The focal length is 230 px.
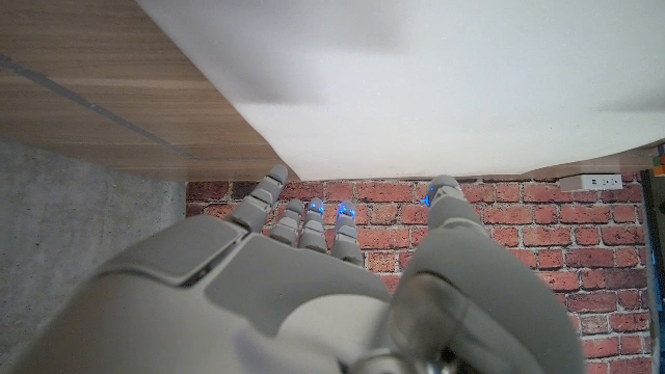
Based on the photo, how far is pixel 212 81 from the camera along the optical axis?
0.651 feet

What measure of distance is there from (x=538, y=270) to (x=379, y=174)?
666 mm

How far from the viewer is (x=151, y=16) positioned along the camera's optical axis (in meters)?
0.14

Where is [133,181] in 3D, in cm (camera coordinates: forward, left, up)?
(58.4, 51.5, 3.4)

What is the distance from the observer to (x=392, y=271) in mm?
729

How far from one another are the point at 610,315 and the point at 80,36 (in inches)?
53.17

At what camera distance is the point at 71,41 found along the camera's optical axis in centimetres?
16.5

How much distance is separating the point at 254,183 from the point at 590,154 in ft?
2.61

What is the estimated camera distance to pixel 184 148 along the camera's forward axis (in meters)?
0.40

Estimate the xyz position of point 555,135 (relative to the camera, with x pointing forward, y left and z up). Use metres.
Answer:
(0.349, -0.330, 0.084)

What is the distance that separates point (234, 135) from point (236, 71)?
0.579 feet

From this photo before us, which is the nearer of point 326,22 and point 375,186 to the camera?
point 326,22

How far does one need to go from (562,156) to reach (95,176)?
0.95 meters

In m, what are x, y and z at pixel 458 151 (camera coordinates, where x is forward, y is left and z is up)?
(0.417, -0.220, 0.074)

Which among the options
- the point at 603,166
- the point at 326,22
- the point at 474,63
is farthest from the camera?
the point at 603,166

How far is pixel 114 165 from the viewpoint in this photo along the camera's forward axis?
494 millimetres

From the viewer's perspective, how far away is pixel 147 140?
36.1 centimetres

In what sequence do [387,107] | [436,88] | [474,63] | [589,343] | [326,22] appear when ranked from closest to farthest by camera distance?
[326,22] < [474,63] < [436,88] < [387,107] < [589,343]

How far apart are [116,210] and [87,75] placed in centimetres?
46.1

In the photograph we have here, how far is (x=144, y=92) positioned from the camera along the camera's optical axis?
0.761 feet

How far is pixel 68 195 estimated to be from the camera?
0.43m

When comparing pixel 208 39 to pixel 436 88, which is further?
pixel 436 88

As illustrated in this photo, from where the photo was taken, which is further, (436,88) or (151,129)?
(151,129)
